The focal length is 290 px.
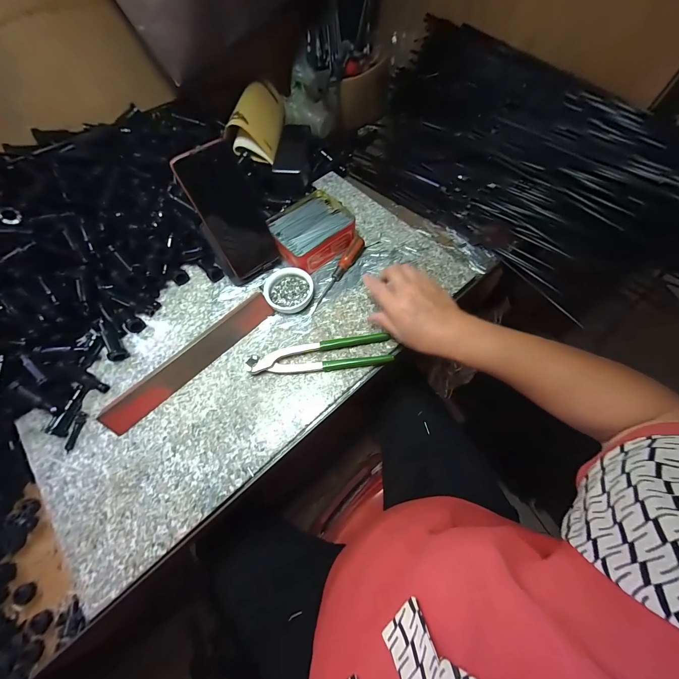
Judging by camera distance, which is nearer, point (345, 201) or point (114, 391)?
point (114, 391)

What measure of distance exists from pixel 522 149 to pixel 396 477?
587 millimetres

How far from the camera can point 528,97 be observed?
476mm

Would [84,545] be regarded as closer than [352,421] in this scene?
Yes

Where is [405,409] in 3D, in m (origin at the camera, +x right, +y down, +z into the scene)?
(0.119, 0.125, 0.519)

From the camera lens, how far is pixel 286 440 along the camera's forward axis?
367 mm

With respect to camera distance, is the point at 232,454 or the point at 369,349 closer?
the point at 232,454

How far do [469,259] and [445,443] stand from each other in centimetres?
32.0

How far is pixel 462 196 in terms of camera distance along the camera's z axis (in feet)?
1.704

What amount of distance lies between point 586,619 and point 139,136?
2.477 feet

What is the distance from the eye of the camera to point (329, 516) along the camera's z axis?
0.886 meters

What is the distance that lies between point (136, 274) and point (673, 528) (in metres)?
0.604

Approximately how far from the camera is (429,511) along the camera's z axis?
354 millimetres

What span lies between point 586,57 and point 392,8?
39.5 cm

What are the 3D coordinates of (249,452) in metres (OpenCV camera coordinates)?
(-0.112, 0.141, 0.362)

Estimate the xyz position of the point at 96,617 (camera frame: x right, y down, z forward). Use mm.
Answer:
(-259, 295, 308)

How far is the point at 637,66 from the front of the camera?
1.364 feet

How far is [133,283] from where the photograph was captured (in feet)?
1.406

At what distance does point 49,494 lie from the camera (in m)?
0.355

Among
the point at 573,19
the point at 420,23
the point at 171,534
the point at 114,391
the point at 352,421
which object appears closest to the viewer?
the point at 171,534

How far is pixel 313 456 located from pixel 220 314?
2.175 feet

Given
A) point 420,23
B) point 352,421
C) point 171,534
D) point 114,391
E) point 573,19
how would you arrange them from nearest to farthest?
point 171,534 → point 114,391 → point 573,19 → point 420,23 → point 352,421

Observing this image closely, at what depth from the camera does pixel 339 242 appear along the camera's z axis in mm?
470
